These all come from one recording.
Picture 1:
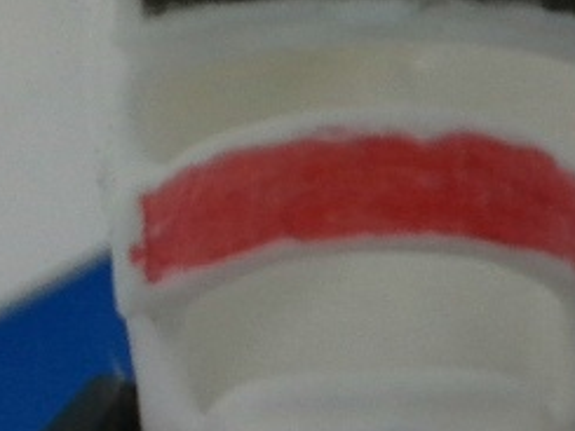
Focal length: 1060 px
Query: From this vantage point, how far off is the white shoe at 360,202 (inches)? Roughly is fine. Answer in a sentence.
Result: The z-distance from the camera to the white shoe at 360,202 is 3 in.
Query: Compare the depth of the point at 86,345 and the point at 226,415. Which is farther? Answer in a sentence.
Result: Comparing the point at 86,345 with the point at 226,415, the object at greater depth is the point at 86,345.
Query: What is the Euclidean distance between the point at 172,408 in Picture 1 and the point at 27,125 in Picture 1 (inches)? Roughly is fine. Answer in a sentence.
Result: Going straight from the point at 172,408 in Picture 1 to the point at 27,125 in Picture 1 covers 4 in.
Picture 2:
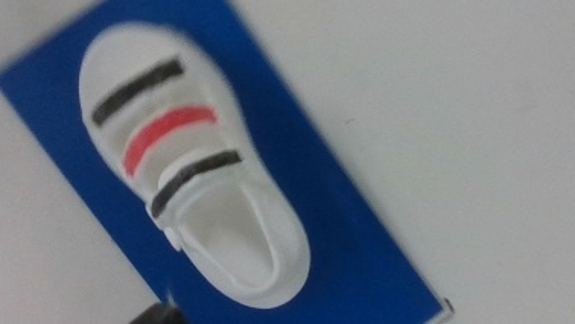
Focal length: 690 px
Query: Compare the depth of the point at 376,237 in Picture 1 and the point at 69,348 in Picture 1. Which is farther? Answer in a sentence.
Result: Of the point at 376,237 in Picture 1 and the point at 69,348 in Picture 1, the one farther from the camera is the point at 69,348 in Picture 1.
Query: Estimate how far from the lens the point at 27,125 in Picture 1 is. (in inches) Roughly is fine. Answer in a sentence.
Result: Looking through the camera, the point at 27,125 in Picture 1 is about 7 in away.
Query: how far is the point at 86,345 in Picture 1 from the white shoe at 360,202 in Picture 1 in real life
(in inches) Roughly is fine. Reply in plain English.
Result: Straight-line distance, the white shoe at 360,202 in Picture 1 to the point at 86,345 in Picture 1: 4 in.
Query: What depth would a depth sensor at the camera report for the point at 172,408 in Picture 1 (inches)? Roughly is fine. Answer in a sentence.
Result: The camera sees the point at 172,408 in Picture 1 at a depth of 4 in.
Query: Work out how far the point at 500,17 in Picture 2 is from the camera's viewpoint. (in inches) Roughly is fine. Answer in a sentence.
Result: The distance from the camera to the point at 500,17 in Picture 2 is 12 in.
